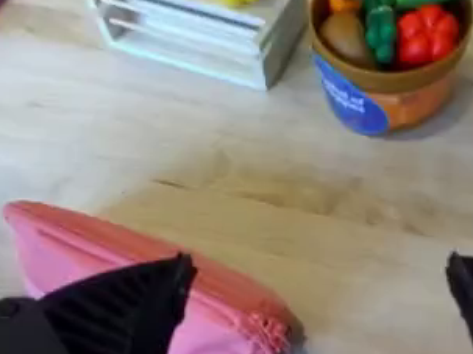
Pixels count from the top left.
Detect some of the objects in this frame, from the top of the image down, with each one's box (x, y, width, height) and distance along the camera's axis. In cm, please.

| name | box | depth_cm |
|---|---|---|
| red toy pepper | [398, 5, 61, 62] | 46.1 |
| brown toy potato | [320, 12, 56, 57] | 46.7 |

